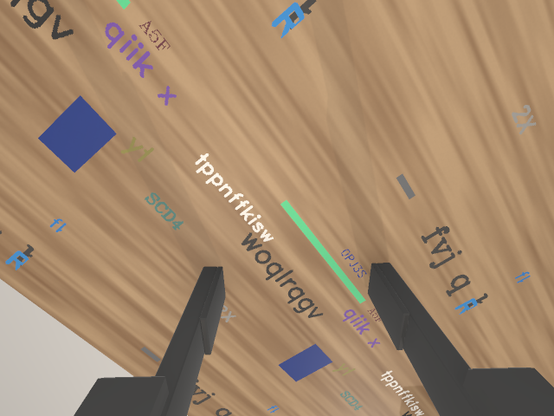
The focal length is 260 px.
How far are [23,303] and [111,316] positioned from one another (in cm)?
138.1

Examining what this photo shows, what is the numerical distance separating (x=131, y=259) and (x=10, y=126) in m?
0.069

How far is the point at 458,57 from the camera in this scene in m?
0.096

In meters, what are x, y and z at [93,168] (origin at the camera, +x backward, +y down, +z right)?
(-0.108, -0.016, -0.076)

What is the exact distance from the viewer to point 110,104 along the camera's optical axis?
100 millimetres

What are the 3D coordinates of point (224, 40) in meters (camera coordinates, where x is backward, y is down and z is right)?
(-0.093, -0.059, -0.019)

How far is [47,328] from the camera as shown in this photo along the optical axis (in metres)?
1.122

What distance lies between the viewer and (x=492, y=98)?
10.1 cm

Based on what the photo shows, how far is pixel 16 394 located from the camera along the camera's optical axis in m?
1.261

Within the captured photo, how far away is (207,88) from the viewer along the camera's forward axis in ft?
0.322

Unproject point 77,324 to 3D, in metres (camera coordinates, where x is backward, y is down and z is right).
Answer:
(-0.136, 0.060, -0.104)

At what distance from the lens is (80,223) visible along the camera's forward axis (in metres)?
0.116

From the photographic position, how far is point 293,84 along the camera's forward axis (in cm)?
9.8

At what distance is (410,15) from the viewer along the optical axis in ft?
0.300
